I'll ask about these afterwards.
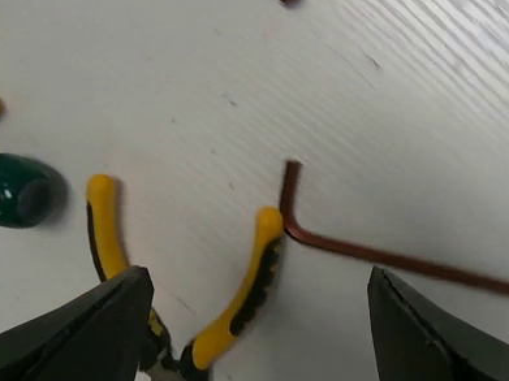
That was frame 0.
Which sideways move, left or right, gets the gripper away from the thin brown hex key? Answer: Left
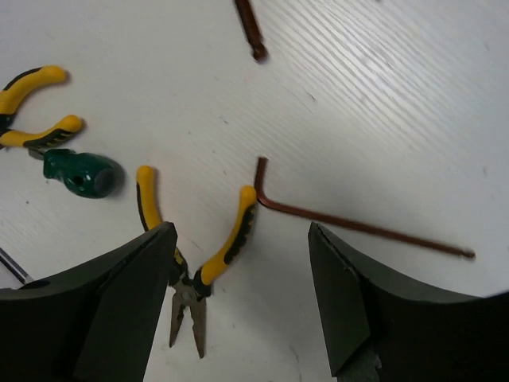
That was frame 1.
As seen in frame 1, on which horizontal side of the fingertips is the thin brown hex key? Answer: Right
